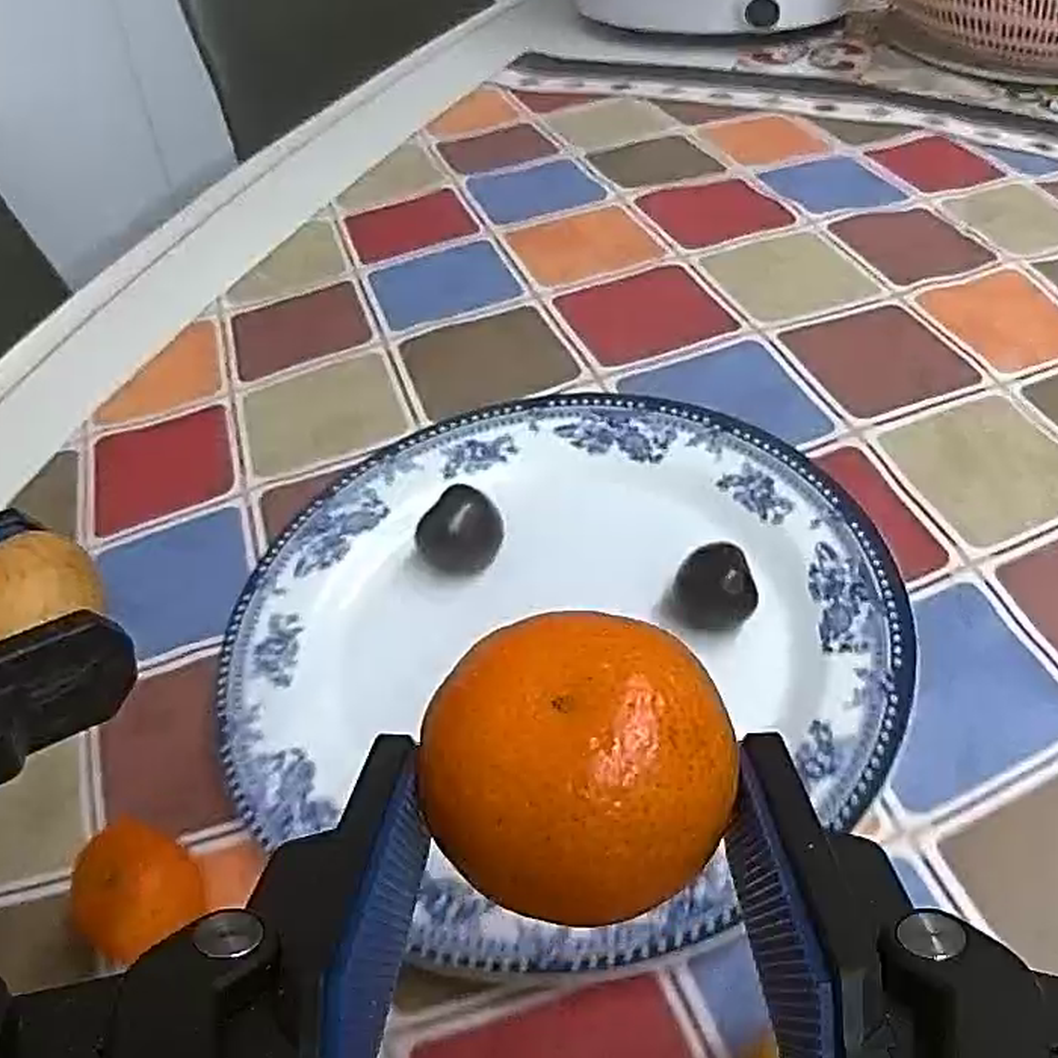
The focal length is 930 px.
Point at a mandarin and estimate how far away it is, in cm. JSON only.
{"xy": [582, 768], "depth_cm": 9.9}
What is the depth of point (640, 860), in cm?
9.8
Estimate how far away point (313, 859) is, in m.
0.09
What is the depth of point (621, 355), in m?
0.40
